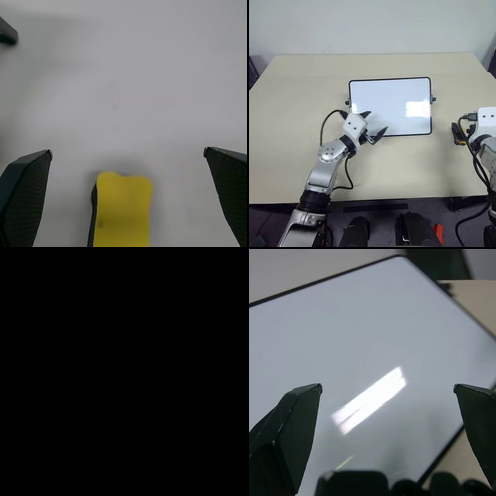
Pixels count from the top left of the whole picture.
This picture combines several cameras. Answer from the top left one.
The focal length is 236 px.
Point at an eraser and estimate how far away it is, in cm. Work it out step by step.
Pixel: (121, 223)
Opposite edges: (91, 223), (149, 231)
Size in pixels = √((149 − 91)² + (231 − 223)²) = 59 px
Physical size ≈ 3.4 cm
Depth = focal length × physical size ÷ size in pixels = 236 × 3.4 ÷ 59 = 13.6 cm
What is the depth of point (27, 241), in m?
0.076
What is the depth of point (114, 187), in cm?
14.2
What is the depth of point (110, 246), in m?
0.128
